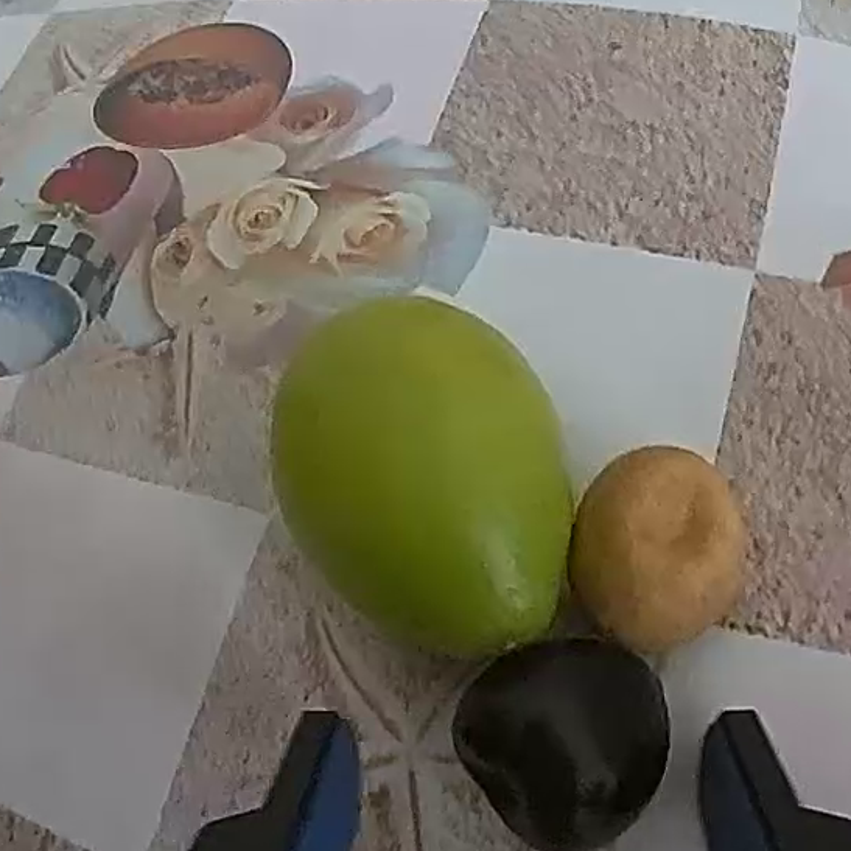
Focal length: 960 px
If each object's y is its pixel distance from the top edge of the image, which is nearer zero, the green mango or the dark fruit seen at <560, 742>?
the green mango
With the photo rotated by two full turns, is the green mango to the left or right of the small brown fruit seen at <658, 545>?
left
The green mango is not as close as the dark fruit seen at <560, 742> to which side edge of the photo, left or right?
right
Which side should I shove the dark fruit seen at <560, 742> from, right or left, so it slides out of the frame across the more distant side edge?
right
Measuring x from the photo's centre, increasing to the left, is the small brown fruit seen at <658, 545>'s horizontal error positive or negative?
negative
